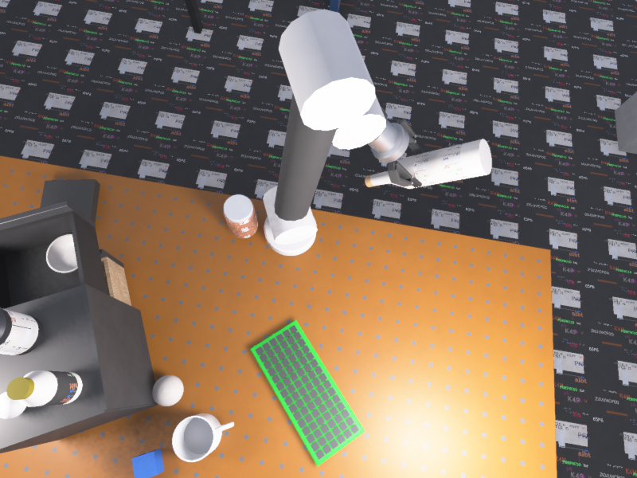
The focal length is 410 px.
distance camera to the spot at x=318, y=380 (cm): 97
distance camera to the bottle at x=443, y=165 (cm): 90
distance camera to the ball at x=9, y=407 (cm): 65
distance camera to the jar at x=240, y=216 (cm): 99
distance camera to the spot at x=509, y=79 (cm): 252
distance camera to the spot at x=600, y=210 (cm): 225
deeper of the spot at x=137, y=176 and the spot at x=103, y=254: spot at x=137, y=176
